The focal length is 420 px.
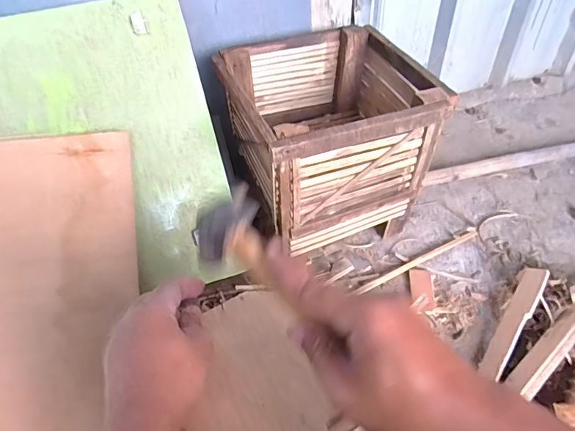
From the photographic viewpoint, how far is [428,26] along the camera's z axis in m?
1.15

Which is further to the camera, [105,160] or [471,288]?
[471,288]

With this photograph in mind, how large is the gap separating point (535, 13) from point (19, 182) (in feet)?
4.49

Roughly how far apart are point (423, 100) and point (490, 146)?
594mm

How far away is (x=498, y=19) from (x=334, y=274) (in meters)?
0.88

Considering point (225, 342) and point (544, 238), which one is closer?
point (225, 342)

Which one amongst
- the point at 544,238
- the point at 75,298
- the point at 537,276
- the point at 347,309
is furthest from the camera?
the point at 544,238

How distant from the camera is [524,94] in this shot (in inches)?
54.26

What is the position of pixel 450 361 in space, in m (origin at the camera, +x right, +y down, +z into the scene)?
(0.090, 0.080, 0.233)

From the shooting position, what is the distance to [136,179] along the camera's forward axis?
32.90 inches

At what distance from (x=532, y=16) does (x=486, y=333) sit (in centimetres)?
93.6

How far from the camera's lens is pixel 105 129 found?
80.9cm

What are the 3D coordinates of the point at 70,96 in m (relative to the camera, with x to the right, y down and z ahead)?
(-0.407, -0.223, 0.792)

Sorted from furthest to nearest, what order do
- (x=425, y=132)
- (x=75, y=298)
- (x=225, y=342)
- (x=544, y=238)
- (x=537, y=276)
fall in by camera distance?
(x=544, y=238), (x=537, y=276), (x=425, y=132), (x=75, y=298), (x=225, y=342)

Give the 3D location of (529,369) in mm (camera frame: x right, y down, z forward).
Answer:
(450, 287, 787)

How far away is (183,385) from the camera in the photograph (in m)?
0.29

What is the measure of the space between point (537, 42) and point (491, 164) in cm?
46.2

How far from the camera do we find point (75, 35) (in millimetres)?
781

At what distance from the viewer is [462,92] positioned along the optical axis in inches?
52.98

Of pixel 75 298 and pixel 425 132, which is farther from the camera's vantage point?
pixel 425 132

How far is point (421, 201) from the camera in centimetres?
112.6

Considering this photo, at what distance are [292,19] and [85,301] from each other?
76.2cm

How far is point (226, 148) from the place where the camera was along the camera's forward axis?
1.14 metres
